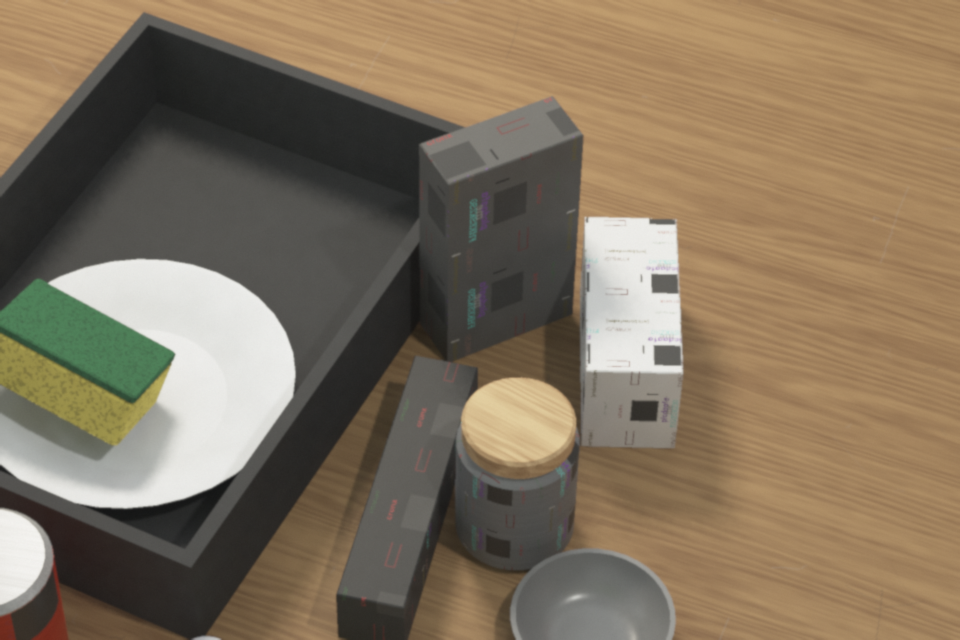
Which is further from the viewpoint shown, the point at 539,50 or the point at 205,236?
the point at 539,50

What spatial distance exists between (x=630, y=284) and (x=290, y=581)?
0.903 feet

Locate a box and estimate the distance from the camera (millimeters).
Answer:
(630,333), 1571 millimeters

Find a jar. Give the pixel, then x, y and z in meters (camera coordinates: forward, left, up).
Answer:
[516, 473], at (1.471, -0.021, -0.086)

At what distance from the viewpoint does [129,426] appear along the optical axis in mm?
1568

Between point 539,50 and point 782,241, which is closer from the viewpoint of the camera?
point 782,241

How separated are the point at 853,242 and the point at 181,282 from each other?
0.441 m

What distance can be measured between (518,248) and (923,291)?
11.07 inches

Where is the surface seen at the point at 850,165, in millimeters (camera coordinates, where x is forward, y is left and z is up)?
(1769, -251, 105)

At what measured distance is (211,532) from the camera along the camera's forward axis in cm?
146.6

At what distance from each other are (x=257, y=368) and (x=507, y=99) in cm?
30.3

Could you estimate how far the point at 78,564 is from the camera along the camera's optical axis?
1.507 metres

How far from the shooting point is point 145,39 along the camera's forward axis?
1.745m

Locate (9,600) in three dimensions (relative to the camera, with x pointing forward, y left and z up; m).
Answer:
(1.391, 0.250, -0.149)

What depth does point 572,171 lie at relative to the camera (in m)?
1.574

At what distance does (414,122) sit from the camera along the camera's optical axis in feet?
5.533

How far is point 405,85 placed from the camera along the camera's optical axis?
181.4 cm

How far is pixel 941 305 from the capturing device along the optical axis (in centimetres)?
168.7

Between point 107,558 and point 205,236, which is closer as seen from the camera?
point 107,558
